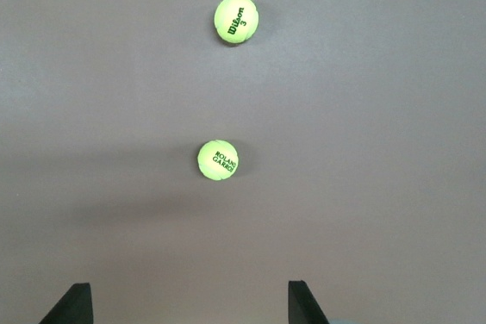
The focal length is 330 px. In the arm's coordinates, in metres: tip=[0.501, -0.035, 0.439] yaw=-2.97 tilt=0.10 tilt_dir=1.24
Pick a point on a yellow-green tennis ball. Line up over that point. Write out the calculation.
Yellow-green tennis ball: pixel (219, 159)
Where the gripper would land: (214, 154)
Offset right in the picture ~ 0.008 m
Offset up in the picture ~ -0.010 m
Picture right, in the arm's axes = (cos(yaw), sin(yaw)) = (cos(-2.97), sin(-2.97)) = (-0.985, -0.171)
Picture up, in the arm's axes = (-sin(yaw), cos(yaw)) = (0.171, -0.985)
Move = offset right * picture right + offset up * picture up = 0.008 * (-0.985, -0.171) + (-0.010) * (0.171, -0.985) = (-0.010, 0.008) m
Target = tip + move = (0.501, -0.035) + (-0.010, 0.008) = (0.491, -0.027) m
Distance to move = sqrt((-0.010)**2 + 0.008**2) = 0.013 m
Lined up to begin with (within 0.02 m)? 0.013 < 0.02, so yes
